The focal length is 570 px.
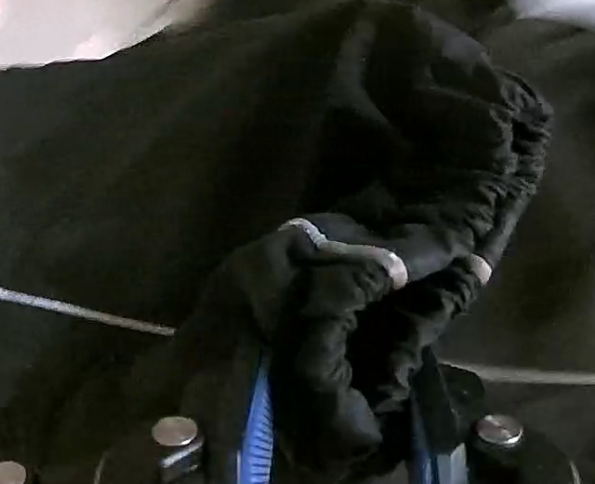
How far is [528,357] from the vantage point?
182 millimetres

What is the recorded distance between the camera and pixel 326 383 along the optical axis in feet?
0.310

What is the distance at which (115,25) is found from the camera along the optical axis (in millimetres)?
455

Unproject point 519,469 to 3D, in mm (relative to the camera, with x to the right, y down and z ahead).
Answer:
(31, 33, 71)

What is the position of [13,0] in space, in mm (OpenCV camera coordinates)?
(-334, -269, 554)

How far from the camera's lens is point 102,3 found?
479 mm

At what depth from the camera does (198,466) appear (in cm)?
7.7

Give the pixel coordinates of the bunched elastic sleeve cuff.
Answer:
[413, 208]

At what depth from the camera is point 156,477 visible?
2.75 inches

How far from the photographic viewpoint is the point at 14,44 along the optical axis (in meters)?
0.509

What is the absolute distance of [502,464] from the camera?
74mm
